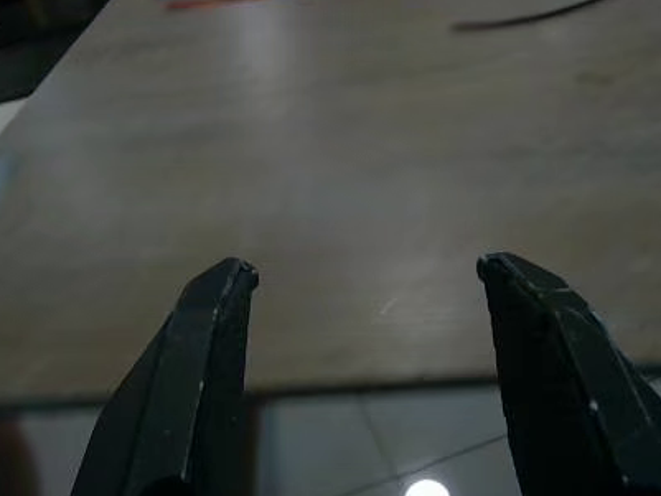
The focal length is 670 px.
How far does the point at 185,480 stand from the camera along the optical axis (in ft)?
0.22

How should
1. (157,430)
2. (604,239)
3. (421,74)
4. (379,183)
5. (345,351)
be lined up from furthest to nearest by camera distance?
1. (421,74)
2. (379,183)
3. (604,239)
4. (345,351)
5. (157,430)

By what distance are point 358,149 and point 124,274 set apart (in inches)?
5.16

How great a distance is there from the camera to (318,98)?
388 mm

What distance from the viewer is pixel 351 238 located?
11.00 inches

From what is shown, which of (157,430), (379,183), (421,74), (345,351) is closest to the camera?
(157,430)

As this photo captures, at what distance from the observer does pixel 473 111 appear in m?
0.36

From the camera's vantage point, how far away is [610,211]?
0.28m

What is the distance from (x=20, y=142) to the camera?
385 millimetres

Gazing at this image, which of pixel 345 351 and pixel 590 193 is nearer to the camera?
pixel 345 351

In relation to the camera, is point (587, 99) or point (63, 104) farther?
point (63, 104)

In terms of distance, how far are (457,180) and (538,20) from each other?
20.7cm

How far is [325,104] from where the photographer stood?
381 mm

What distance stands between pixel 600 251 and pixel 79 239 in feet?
0.72

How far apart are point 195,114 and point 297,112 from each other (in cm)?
6.2

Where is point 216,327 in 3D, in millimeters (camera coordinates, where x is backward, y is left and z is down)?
(-86, 14, 10)

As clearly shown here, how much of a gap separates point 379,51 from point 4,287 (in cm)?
26.9

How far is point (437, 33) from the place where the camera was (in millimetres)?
448

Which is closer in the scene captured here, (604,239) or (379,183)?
(604,239)

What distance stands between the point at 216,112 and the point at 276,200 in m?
0.10

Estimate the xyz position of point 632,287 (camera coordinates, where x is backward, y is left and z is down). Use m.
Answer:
(-0.244, -0.108, 0.014)

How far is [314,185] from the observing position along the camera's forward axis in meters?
0.32

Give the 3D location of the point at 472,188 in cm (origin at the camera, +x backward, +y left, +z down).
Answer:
(-30.0, -6.3, -2.7)
